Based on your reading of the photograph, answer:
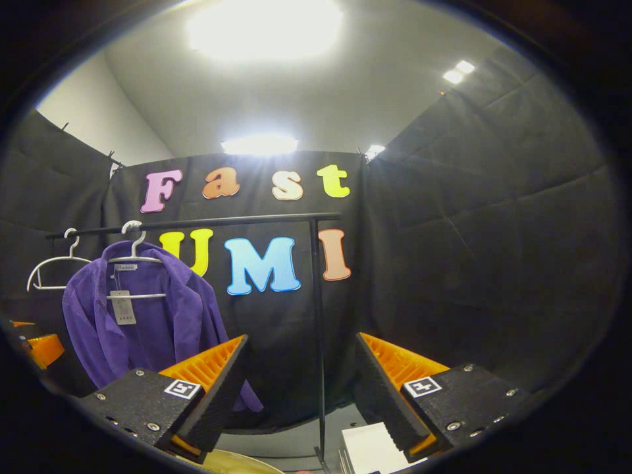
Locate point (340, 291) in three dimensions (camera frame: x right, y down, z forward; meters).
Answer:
(0.132, 0.326, 1.068)

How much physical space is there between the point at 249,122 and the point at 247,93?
23.58 inches

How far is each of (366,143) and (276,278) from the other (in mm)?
2947

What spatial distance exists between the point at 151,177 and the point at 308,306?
4.209 feet

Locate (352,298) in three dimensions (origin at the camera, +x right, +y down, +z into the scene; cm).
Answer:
(20.0, 37.5, 108.1)

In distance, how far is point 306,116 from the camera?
241.1 cm

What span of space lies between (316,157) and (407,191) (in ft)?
2.107

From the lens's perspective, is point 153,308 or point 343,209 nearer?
point 153,308

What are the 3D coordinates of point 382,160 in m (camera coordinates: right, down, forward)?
(0.380, -0.493, 1.086)

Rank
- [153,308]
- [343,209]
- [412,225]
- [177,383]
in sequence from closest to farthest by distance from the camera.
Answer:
[177,383], [153,308], [412,225], [343,209]

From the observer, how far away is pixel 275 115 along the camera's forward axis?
2355mm

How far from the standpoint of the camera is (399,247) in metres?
0.958

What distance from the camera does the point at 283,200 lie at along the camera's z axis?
1.118 metres

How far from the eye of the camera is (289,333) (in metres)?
0.949

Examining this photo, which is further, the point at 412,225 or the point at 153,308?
the point at 412,225

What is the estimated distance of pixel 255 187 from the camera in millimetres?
1106

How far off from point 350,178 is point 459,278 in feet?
3.009

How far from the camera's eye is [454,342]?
0.539 meters

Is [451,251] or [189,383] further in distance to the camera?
[451,251]

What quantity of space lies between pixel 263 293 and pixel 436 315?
2.545 ft

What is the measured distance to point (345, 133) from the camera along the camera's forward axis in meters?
2.775

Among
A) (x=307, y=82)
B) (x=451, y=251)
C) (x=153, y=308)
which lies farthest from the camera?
(x=307, y=82)

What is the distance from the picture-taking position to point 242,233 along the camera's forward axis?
3.326 ft
